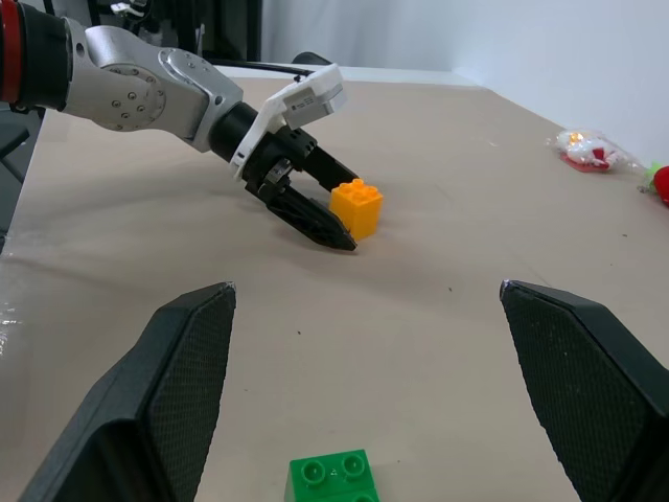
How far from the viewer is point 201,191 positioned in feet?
1.21

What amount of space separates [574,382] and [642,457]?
1.5cm

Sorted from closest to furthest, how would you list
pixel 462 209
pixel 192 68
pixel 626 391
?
pixel 626 391
pixel 192 68
pixel 462 209

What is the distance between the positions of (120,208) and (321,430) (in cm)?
24.1

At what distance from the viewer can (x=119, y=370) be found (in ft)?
0.21

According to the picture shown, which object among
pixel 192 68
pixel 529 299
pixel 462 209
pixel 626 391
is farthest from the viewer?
pixel 462 209

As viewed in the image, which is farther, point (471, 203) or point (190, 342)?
point (471, 203)

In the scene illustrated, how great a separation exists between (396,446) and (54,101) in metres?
0.29

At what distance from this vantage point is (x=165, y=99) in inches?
11.67

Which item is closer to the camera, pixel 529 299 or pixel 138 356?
pixel 138 356

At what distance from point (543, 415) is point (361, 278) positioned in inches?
8.83

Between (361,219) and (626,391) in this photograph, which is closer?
(626,391)

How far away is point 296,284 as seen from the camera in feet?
0.95

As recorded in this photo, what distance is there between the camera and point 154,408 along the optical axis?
0.195 ft

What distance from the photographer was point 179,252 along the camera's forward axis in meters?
0.30

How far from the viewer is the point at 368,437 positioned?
206mm

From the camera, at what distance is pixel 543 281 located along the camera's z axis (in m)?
0.34

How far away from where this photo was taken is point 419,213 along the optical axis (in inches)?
15.66

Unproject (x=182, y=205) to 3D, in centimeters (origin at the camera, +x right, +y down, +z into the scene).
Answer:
(-12.4, -3.7, 34.7)

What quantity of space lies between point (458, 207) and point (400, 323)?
19.0 centimetres

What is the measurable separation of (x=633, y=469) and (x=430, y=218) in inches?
13.43

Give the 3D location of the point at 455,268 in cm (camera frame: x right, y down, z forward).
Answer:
(10.1, 1.5, 33.5)

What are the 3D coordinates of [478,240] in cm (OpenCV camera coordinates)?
(13.4, -0.9, 37.6)
